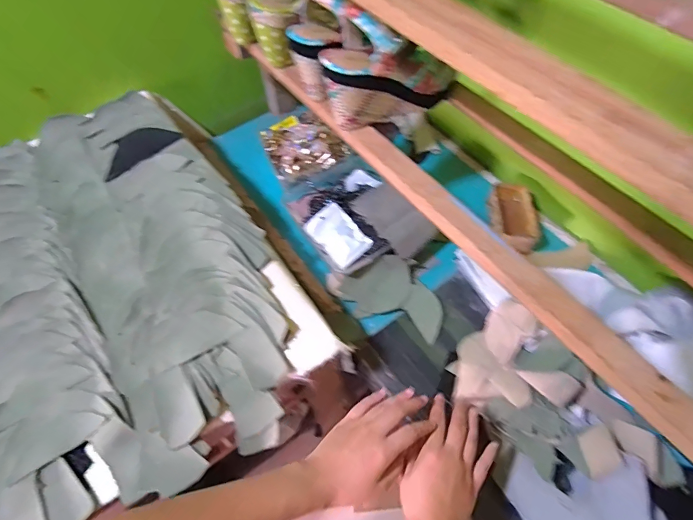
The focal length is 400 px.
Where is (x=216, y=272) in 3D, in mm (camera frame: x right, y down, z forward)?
(-179, 17, 553)

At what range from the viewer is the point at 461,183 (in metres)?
0.82

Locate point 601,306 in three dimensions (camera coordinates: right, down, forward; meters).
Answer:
(0.388, 0.071, 0.613)

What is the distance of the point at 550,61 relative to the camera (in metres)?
0.29

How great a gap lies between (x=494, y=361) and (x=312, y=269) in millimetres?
337

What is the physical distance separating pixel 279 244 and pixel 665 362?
60.5 centimetres

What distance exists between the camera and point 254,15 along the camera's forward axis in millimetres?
550

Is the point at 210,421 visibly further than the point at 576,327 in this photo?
Yes

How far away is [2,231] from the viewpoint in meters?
0.61

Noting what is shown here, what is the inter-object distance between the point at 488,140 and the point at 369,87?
40.6cm

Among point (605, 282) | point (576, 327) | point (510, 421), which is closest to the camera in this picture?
point (576, 327)

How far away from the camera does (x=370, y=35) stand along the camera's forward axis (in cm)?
43.8

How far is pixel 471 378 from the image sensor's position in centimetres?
56.2

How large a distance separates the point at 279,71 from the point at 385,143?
22.5 cm

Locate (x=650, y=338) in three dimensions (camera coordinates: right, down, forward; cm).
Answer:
(41.6, 10.8, 55.3)

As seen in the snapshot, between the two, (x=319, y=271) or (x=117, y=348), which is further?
(x=319, y=271)

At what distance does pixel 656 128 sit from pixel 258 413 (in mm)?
461

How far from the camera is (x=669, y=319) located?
0.55m

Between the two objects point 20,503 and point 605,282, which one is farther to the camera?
point 605,282

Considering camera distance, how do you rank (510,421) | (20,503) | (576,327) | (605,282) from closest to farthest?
(576,327)
(20,503)
(510,421)
(605,282)

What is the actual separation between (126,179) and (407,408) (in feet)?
1.83

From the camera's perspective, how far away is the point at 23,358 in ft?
1.67

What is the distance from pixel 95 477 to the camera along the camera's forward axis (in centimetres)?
45.6
